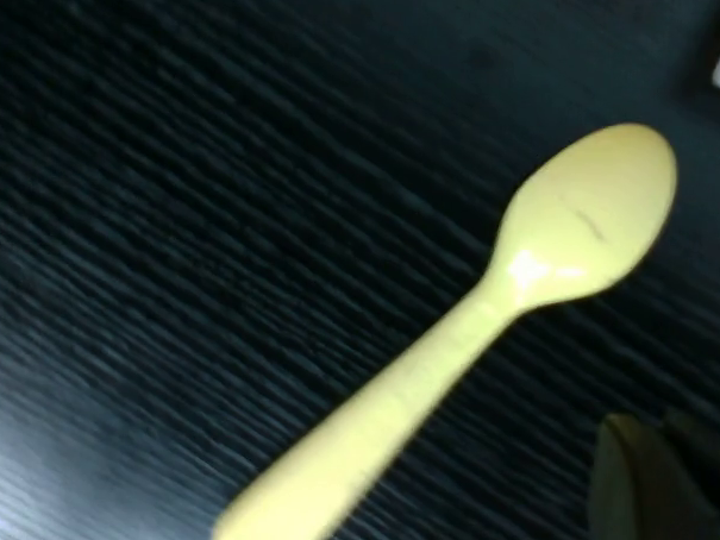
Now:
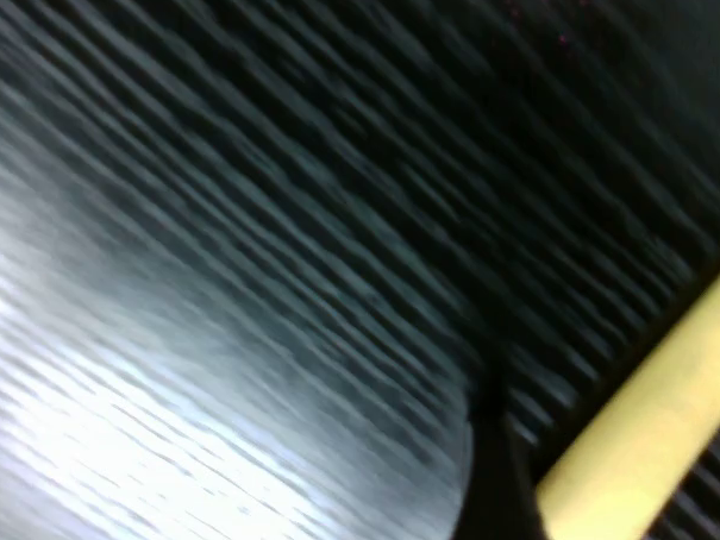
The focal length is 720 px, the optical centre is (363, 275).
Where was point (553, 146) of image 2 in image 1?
[359, 292]
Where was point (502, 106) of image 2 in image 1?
[328, 276]
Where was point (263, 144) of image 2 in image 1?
[208, 311]
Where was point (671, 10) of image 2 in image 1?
[401, 219]
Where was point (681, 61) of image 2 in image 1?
[412, 242]
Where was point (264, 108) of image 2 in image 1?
[207, 293]
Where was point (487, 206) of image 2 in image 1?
[331, 328]
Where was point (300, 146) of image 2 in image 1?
[228, 310]
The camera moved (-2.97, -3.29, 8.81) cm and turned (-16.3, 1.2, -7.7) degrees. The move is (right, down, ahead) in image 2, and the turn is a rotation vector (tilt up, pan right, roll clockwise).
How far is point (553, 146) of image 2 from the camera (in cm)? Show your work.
In image 1: (359, 292)
Lens distortion: small
With the camera's turn undone = (359, 292) rotated by (16.3, -1.2, 7.7) degrees = (355, 82)
Shift in x = 355 − 553 = -198 px
Pixels from centre = 355 − 363 = -8 px
Depth = (focal length × move right − pixels from centre × move ahead) ÷ shift = (720 × (-2.97) − (-8) × 8.81) ÷ (-198) = (-2138.4 − (-70.48)) ÷ (-198) = -2067.92 ÷ (-198) = 10.4 cm
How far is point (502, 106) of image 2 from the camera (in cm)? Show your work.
In image 1: (328, 276)
Lens distortion: small
With the camera's turn undone = (328, 276) rotated by (16.3, -1.2, 7.7) degrees = (325, 60)
Shift in x = 325 − 502 = -177 px
Pixels from centre = 325 − 363 = -38 px
Depth = (focal length × move right − pixels from centre × move ahead) ÷ shift = (720 × (-2.97) − (-38) × 8.81) ÷ (-177) = (-2138.4 − (-334.78)) ÷ (-177) = -1803.62 ÷ (-177) = 10.2 cm
